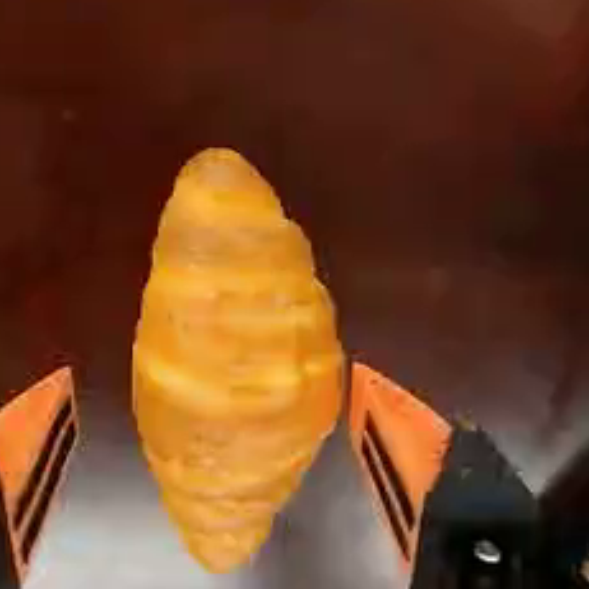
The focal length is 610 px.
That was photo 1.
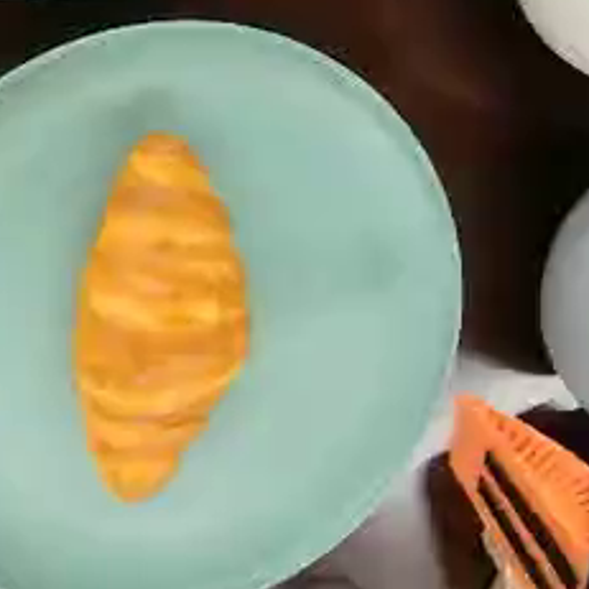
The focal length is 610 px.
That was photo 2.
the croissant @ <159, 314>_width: 6.5 centimetres.
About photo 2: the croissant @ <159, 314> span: 14.1 centimetres.
